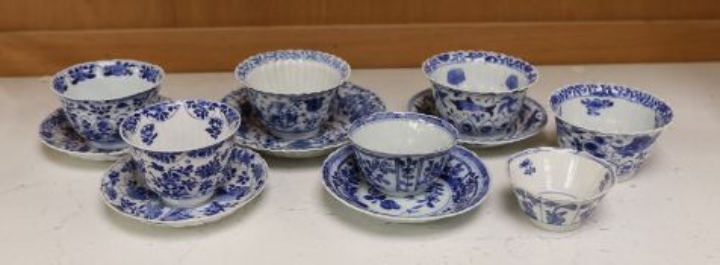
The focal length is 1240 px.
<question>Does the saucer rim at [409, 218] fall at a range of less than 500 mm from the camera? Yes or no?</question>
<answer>No.</answer>
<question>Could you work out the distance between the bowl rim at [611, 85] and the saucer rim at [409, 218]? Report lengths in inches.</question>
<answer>9 in.</answer>
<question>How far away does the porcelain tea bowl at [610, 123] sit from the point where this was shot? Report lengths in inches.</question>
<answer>38 in.</answer>
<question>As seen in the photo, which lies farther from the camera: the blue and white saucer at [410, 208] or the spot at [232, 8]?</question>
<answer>The spot at [232, 8].</answer>
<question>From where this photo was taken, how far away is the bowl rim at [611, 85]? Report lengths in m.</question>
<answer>0.97 m.</answer>
